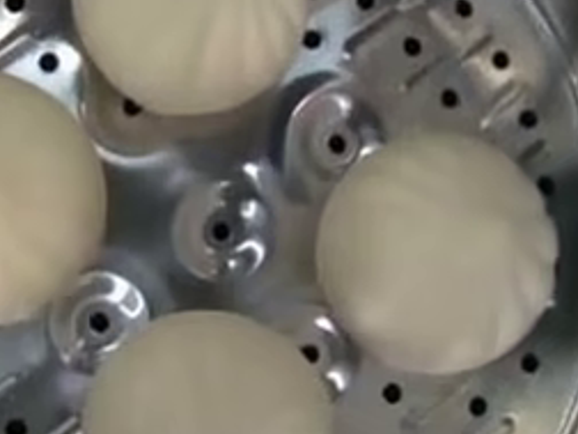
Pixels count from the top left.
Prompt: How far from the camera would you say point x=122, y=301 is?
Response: Approx. 0.249 m.

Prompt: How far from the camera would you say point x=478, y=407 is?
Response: Approx. 0.272 m.

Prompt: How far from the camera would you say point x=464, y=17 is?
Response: Approx. 0.284 m.

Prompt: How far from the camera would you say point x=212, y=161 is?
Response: Approx. 0.262 m.

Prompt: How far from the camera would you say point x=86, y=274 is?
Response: Approx. 0.247 m.

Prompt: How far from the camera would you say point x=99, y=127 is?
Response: Approx. 0.254 m.

